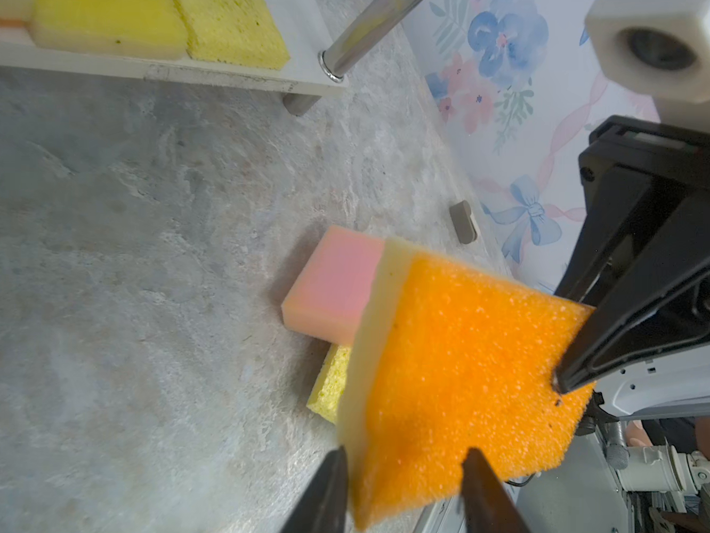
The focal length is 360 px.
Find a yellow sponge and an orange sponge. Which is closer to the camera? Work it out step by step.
Yellow sponge: pixel (329, 386), depth ~ 28.2 cm
Orange sponge: pixel (461, 343), depth ~ 9.9 cm
Compare the depths: 9.9 < 28.2
Closer: orange sponge
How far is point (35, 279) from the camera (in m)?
0.197
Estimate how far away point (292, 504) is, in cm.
26.7
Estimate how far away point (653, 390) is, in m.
0.399
